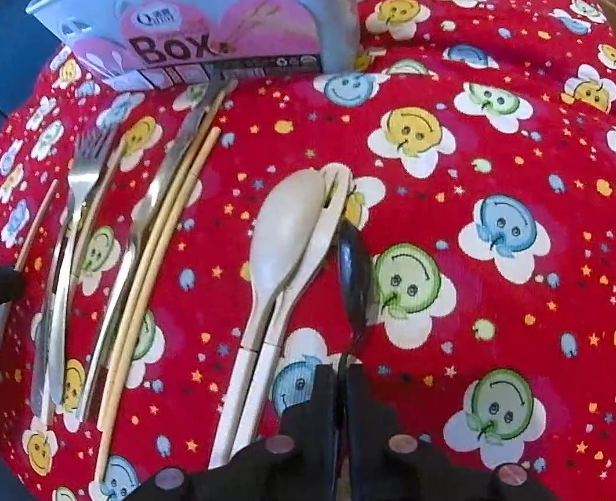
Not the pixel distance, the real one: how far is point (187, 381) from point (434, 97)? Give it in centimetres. 18
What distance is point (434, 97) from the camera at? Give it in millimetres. 159
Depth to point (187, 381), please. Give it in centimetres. 14
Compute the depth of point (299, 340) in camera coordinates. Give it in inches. 5
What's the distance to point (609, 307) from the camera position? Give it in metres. 0.11
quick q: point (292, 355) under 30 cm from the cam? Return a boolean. True
